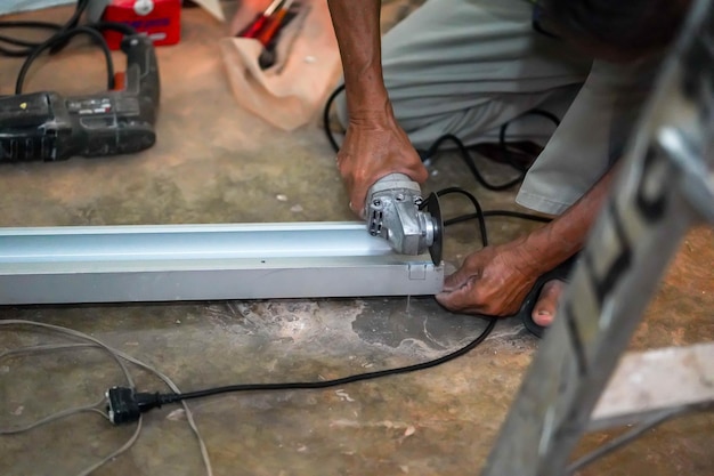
**open gripper how much for the black plug on floor (metres)? Answer in JSON.**
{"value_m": 0.04}

**What is the direct line distance between the cutting disc seen at (437, 227) and the black plug on floor seen at (129, 404) (metres)? Answer in JSON.**
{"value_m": 0.44}

**Tell me how long the cutting disc is, end to end. Measure in metres. Answer in JSON.**
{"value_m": 0.09}

